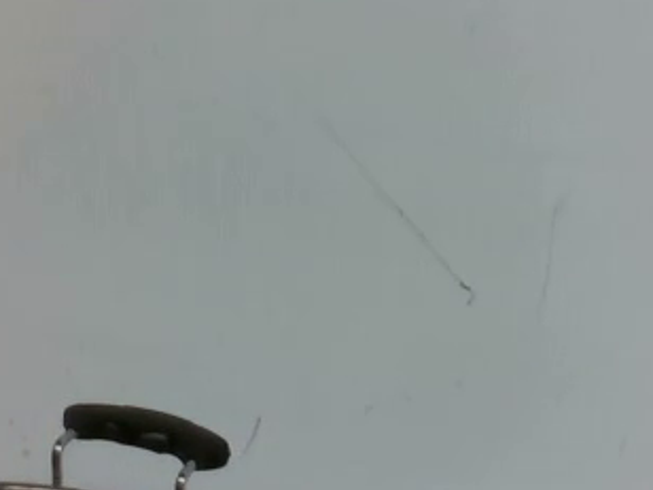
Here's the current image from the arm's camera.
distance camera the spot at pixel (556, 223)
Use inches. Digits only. 24.0
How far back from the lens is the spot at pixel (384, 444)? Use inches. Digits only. 26.5
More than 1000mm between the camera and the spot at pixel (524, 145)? No.
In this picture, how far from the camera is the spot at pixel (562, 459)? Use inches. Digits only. 25.2
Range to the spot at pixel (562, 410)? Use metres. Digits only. 0.634
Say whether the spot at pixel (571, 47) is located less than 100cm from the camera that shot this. Yes.
